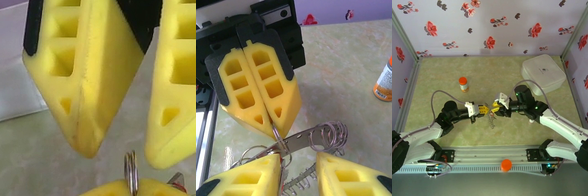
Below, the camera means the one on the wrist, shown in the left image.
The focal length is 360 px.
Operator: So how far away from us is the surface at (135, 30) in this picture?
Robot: Approximately 15.1 centimetres.
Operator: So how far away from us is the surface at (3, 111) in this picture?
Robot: Approximately 50.9 centimetres.
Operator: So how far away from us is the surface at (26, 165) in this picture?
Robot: Approximately 43.2 centimetres.
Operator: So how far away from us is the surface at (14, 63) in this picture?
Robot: Approximately 47.3 centimetres.
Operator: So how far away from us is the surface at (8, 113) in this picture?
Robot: Approximately 51.1 centimetres.
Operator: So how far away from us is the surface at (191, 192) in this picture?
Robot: Approximately 34.0 centimetres.
